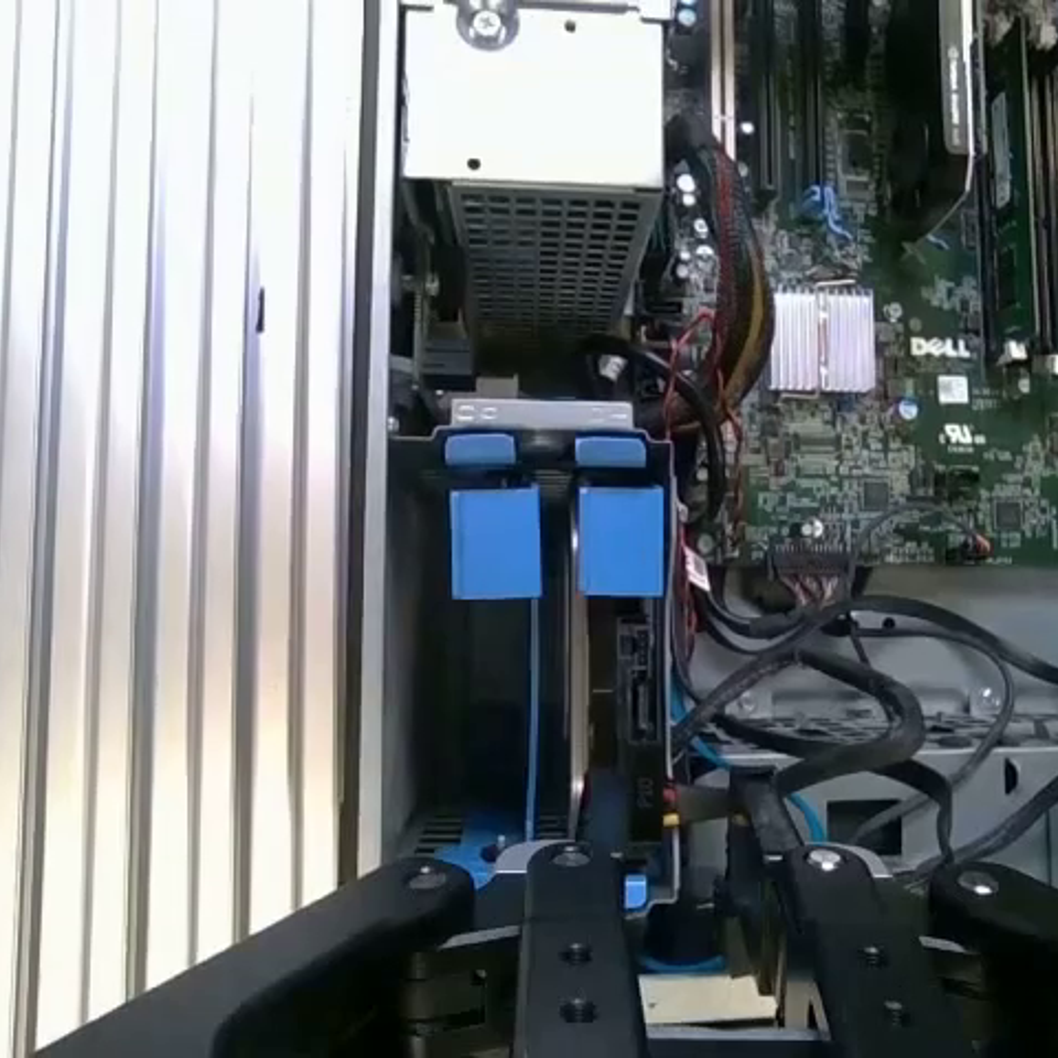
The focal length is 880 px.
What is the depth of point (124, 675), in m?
0.337
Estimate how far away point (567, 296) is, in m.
0.280
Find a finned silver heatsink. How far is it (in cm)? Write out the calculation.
Position in the image: (823, 340)
Endpoints: (823, 289), (823, 391)
Apparent size = 391 − 289 = 102 px
Physical size ≈ 4.2 cm
Depth = focal length × physical size ÷ apparent size = 880 × 4.2 ÷ 102 = 36.2 cm
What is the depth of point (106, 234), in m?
0.352
